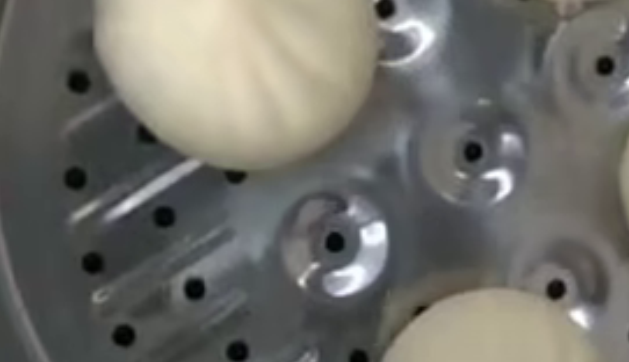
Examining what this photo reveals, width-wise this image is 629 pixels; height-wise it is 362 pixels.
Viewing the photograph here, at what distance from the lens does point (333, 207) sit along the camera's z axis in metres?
0.237

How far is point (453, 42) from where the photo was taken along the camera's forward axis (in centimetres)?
23.5

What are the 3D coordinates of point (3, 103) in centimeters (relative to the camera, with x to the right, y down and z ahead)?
(-8.6, -2.1, 24.0)

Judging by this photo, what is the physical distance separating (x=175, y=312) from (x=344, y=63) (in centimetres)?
9.2

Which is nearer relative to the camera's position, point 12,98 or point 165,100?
point 165,100

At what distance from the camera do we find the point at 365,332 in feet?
0.779

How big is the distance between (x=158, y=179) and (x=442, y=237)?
0.086 meters

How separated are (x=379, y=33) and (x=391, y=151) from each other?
36 mm

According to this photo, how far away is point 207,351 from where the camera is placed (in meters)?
0.239

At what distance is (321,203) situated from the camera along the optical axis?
0.779 feet

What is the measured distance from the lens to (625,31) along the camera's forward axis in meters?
0.231

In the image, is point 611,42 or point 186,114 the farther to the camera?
point 611,42

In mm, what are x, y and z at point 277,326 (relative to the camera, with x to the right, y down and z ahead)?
(-10, 44, 238)

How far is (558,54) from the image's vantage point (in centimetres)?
23.3

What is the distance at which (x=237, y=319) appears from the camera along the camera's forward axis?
0.784 feet

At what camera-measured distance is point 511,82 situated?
23.4 cm

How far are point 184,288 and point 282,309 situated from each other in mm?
29

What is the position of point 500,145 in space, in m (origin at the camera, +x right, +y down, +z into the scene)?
(0.058, -0.011, 0.235)

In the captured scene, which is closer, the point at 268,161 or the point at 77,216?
the point at 268,161

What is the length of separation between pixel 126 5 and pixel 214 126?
0.035m

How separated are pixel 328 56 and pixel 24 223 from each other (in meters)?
0.103
